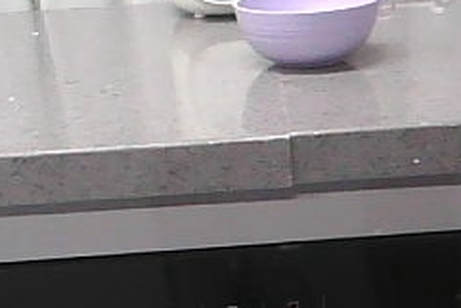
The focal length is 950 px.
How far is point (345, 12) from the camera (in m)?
0.815
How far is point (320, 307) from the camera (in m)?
0.742
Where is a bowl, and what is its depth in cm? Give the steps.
Pixel: (303, 27)
Edge pixels: (240, 26), (372, 26)
Apparent size = 372 - 240 = 132 px
True size: about 11.7 cm
Distance = focal length * true size / apparent size = 950 * 11.7 / 132 = 84.2 cm
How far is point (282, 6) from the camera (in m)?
0.922
